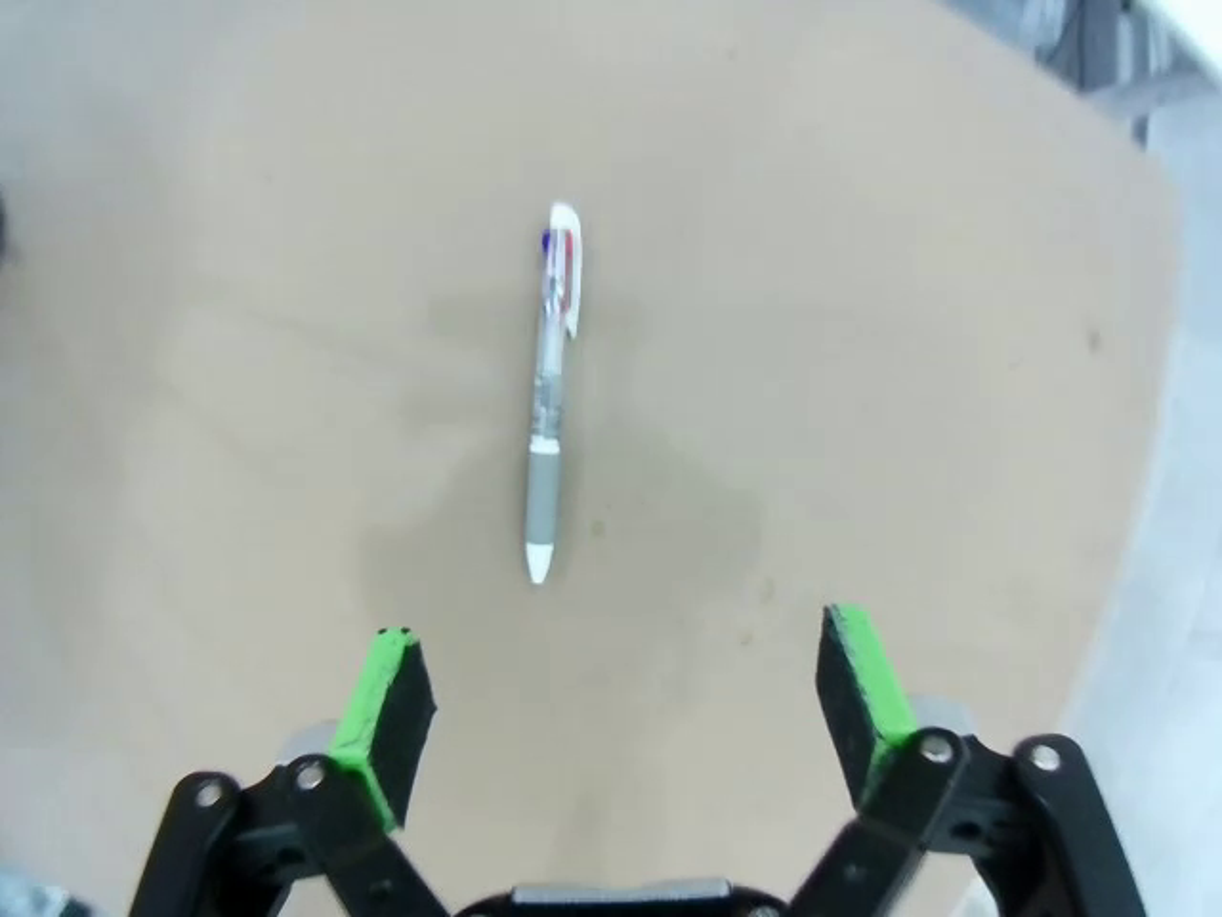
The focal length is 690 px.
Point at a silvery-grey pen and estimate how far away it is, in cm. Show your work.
Pixel: (562, 243)
Opposite edges: (538, 583), (567, 204)
Apparent span = sqrt((567 - 538)**2 + (583 - 204)**2) = 380 px
True span ~ 14.1 cm
Distance = focal length * true span / apparent span = 690 * 14.1 / 380 = 25.6 cm
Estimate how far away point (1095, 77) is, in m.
1.204
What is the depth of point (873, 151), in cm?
26.3
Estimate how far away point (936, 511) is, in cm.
28.8
